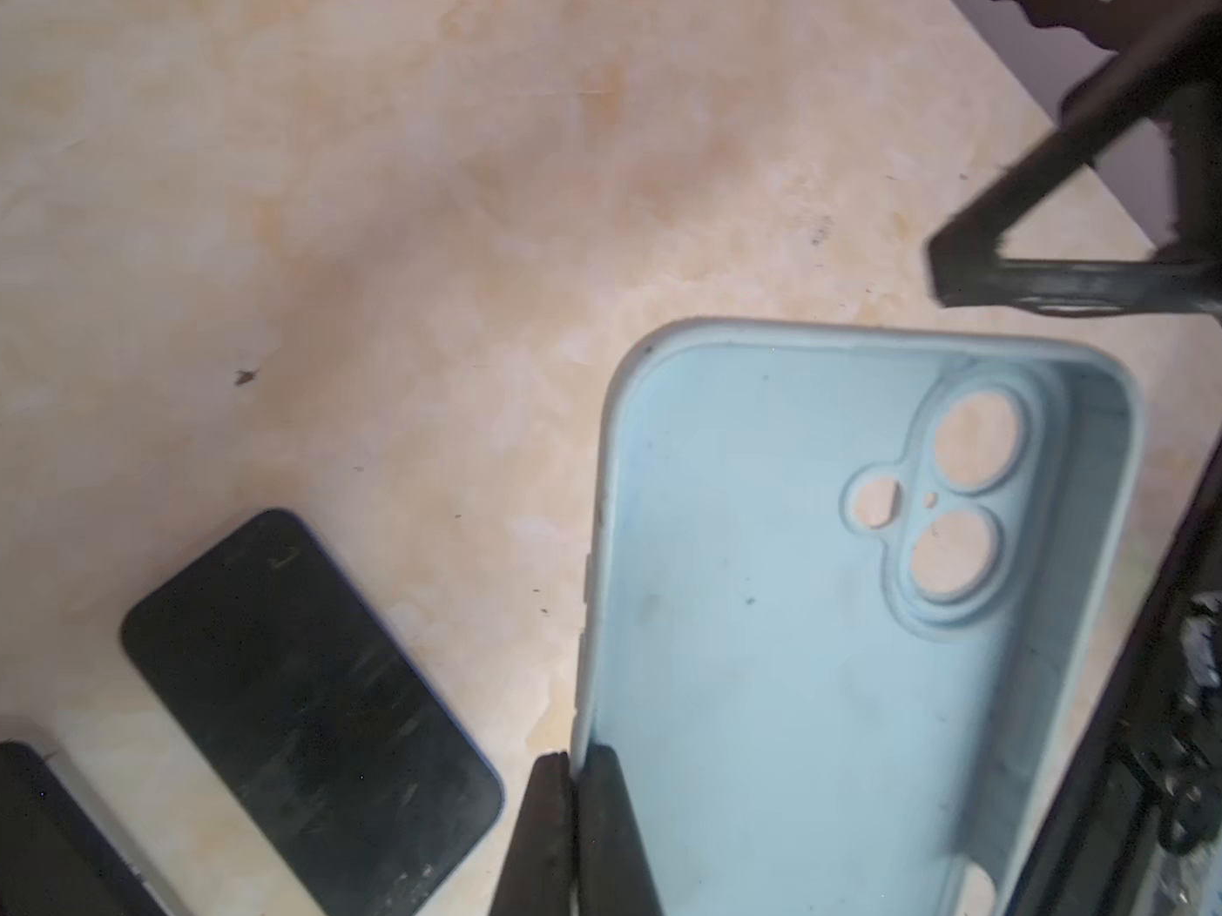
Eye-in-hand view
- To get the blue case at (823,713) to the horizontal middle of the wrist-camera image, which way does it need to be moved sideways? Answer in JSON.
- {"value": "left"}
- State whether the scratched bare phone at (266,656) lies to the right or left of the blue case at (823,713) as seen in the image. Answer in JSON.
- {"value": "left"}
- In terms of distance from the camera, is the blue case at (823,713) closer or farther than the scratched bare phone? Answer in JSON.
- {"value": "closer"}
